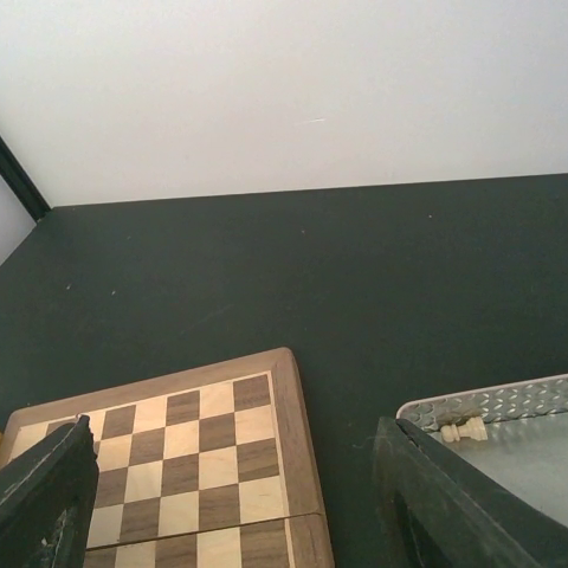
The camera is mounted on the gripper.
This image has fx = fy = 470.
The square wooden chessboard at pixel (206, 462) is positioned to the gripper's left.
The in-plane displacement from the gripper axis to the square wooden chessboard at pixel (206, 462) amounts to 1.7 cm to the left and 20.3 cm down.
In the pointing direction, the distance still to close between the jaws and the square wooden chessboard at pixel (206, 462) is 18.6 cm.
